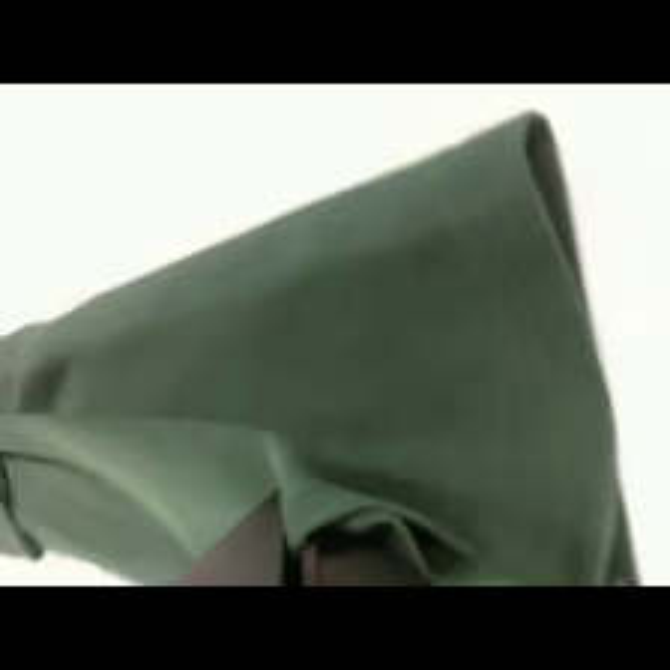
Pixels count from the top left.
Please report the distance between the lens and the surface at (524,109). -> approximately 6.9 in
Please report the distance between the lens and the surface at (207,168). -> approximately 10.6 in
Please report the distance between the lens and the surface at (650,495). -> approximately 7.2 in
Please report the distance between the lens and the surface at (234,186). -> approximately 10.3 in
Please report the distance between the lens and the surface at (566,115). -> approximately 6.6 in
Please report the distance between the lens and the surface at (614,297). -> approximately 6.9 in
